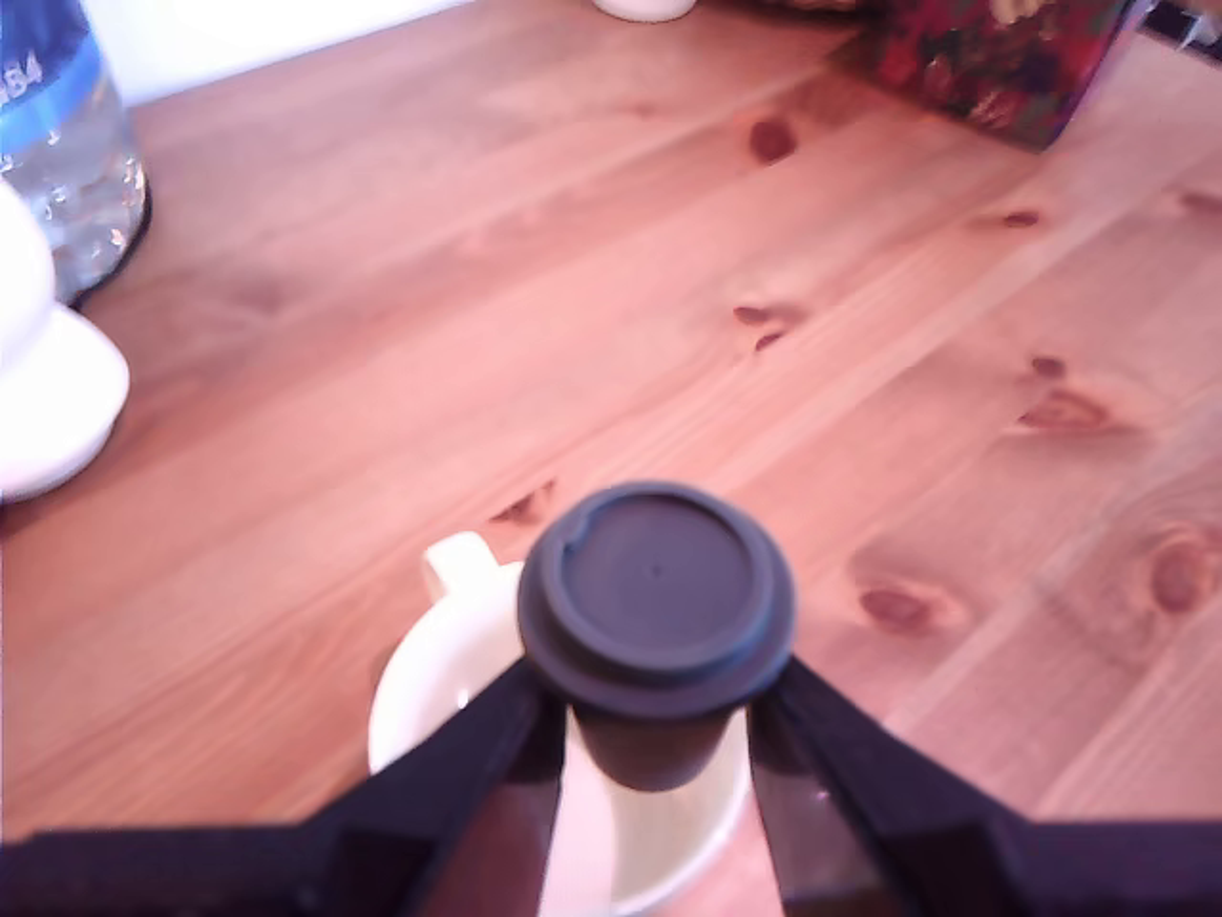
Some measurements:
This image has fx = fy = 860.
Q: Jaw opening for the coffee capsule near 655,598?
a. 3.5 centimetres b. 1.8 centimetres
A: a
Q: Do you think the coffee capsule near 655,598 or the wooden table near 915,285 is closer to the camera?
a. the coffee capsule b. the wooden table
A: a
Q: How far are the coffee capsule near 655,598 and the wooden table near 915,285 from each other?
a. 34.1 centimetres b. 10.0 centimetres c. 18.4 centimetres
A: a
